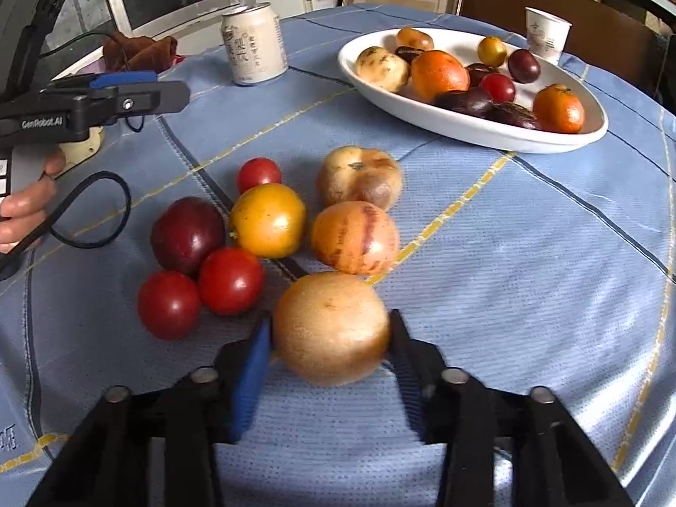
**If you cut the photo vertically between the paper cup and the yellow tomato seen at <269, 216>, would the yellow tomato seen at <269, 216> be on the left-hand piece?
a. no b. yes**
b

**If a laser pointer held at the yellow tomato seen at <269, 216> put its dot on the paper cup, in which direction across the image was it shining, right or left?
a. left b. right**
b

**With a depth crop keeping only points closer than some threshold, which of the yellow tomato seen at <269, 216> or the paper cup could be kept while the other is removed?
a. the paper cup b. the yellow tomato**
b

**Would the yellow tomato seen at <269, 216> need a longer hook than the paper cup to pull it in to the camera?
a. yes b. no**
b

